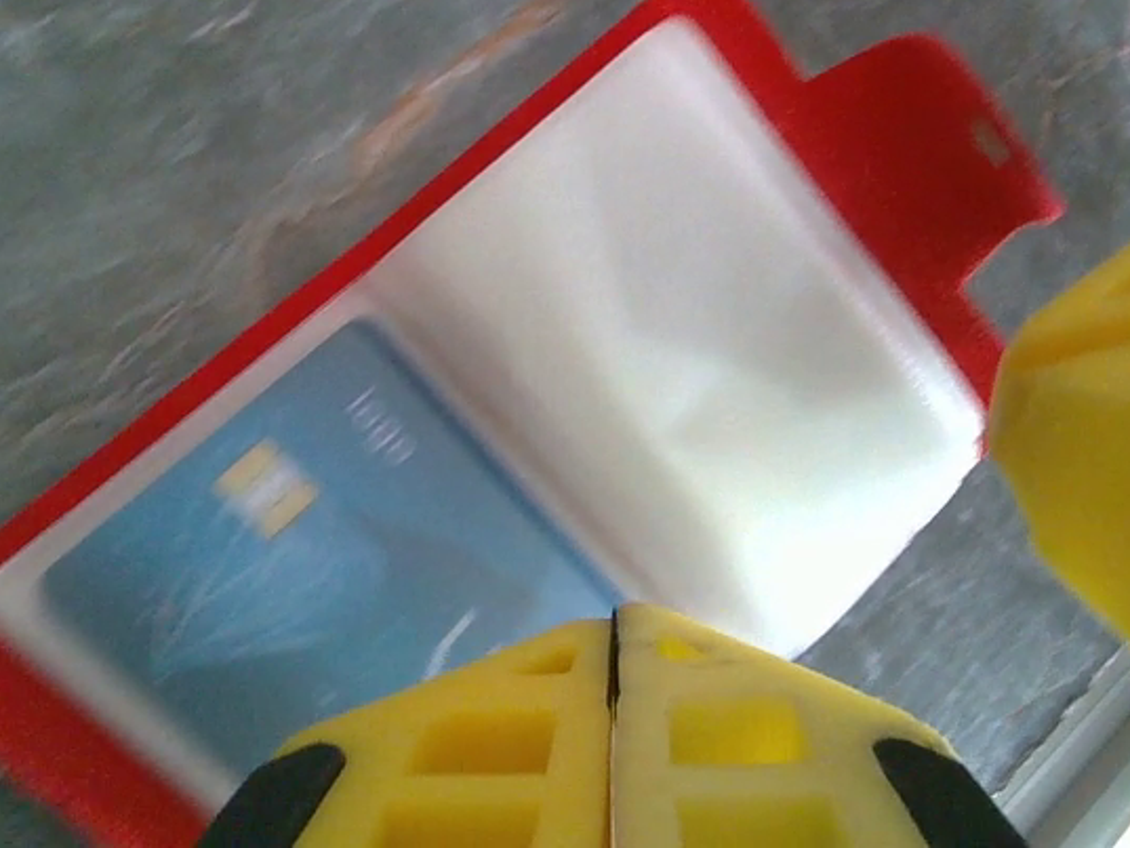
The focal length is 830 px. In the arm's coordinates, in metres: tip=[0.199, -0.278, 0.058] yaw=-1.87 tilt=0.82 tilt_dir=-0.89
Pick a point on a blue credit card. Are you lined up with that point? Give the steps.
Blue credit card: pixel (339, 548)
Where the gripper would land if lowered straight down: (499, 618)
Gap right in the image ≈ -0.024 m
Gap up in the image ≈ 0.011 m
Image right, in the arm's axes = (cos(yaw), sin(yaw)) = (cos(-1.87), sin(-1.87)) = (-0.295, -0.956)
Image up, in the arm's axes = (-sin(yaw), cos(yaw)) = (0.956, -0.295)
Move = gap right × image right + gap up × image up = -0.024 × (-0.295, -0.956) + 0.011 × (0.956, -0.295) = (0.018, 0.020) m
New position = tip + move = (0.199, -0.278) + (0.018, 0.020) = (0.217, -0.258) m
Length of the move = √(0.018² + 0.020²) = 0.027 m
Lined up (within 0.02 m)? 0.027 ≥ 0.02, so no
